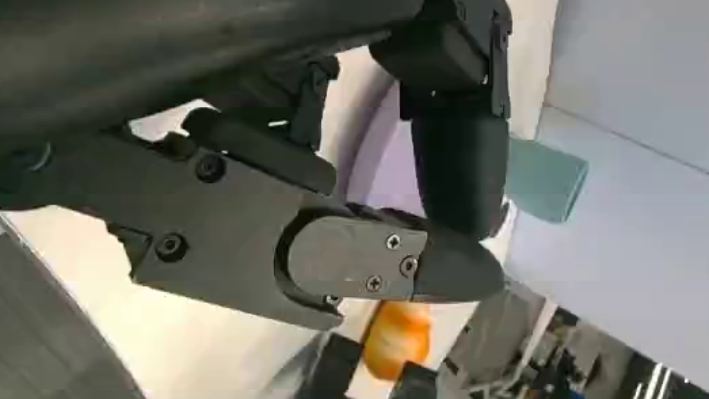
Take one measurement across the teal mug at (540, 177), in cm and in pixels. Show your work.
Real size ≈ 7.9 cm
Endpoints: (527, 214), (552, 148)
Size in the image = √((552 - 527)² + (214 - 148)²) = 71 px
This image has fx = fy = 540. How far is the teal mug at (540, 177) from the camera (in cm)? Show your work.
Distance = focal length × real size / size in the image = 540 × 7.9 / 71 = 60.1 cm
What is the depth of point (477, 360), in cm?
229.3
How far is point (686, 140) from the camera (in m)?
0.61
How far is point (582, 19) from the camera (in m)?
0.61
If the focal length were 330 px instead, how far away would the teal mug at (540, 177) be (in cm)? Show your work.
Distance = focal length × real size / size in the image = 330 × 7.9 / 71 = 36.7 cm
